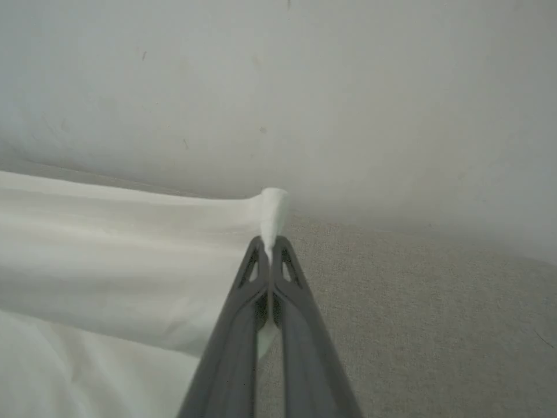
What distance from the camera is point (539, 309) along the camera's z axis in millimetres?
290

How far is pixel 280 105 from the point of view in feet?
1.177

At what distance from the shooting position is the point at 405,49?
0.930 feet

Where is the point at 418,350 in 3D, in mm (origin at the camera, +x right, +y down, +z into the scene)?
(119, 121, 246)

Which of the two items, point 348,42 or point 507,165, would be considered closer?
point 348,42

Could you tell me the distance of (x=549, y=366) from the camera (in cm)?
24.8

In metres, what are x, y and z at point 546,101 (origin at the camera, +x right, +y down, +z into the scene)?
(0.276, -0.111, 0.291)

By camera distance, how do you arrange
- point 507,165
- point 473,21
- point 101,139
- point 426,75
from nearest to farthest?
point 473,21 < point 426,75 < point 507,165 < point 101,139

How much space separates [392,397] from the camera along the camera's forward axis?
0.716 feet

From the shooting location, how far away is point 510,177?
367 mm

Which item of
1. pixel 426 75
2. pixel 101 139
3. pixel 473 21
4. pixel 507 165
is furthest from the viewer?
pixel 101 139

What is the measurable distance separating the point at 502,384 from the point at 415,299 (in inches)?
3.58

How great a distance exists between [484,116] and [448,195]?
12.5 cm

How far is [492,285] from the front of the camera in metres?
0.304

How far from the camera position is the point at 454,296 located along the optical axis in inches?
11.38

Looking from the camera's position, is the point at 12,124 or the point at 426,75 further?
the point at 12,124

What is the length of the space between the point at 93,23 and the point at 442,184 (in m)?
0.488

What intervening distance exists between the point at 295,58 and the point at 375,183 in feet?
0.685

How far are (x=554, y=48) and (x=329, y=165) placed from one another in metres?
0.256

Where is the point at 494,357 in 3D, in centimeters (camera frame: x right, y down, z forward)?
(18.8, 13.0, 24.8)

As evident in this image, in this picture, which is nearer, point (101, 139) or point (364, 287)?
point (364, 287)

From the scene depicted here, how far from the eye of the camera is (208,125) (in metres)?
0.403

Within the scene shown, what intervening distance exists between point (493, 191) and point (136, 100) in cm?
50.9
